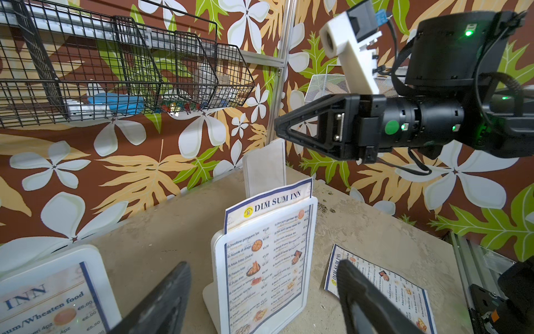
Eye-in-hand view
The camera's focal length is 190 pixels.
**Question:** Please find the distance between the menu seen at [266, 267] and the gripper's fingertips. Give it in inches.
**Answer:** The gap is 6.9 inches.

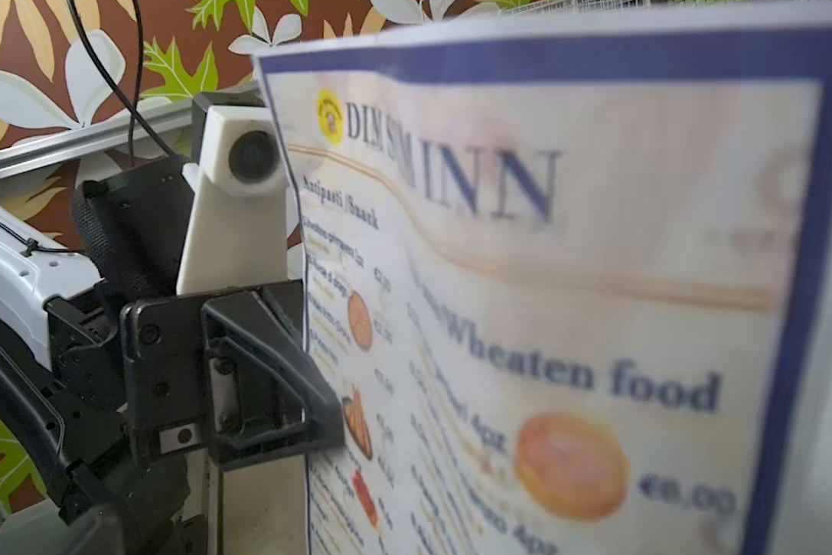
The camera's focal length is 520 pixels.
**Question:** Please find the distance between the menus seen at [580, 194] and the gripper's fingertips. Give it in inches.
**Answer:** The gap is 2.8 inches.

